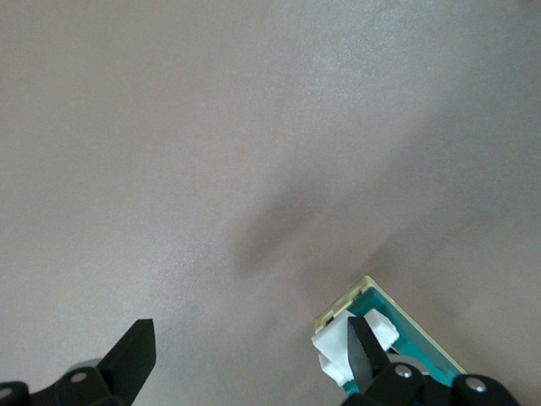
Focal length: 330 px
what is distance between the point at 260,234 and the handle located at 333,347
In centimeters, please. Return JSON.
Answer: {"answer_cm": 7.5}
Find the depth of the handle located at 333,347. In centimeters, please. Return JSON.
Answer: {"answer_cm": 15.8}
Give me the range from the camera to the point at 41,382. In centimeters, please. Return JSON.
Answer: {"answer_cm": 23.3}
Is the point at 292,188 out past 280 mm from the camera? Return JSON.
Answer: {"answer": false}
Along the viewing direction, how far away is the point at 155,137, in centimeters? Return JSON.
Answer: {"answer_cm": 20.1}
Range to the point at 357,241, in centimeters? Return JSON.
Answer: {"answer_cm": 19.2}
